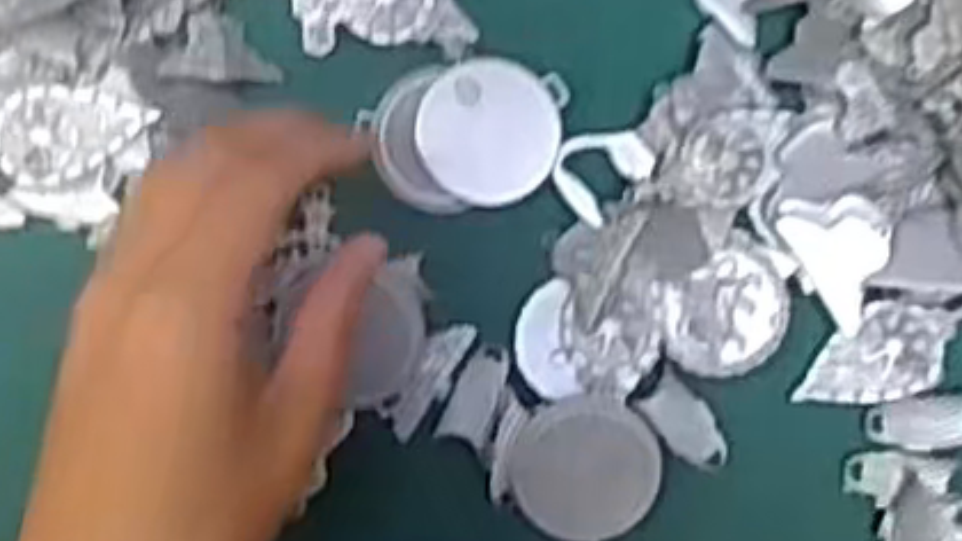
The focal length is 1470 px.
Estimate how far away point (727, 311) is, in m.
0.41
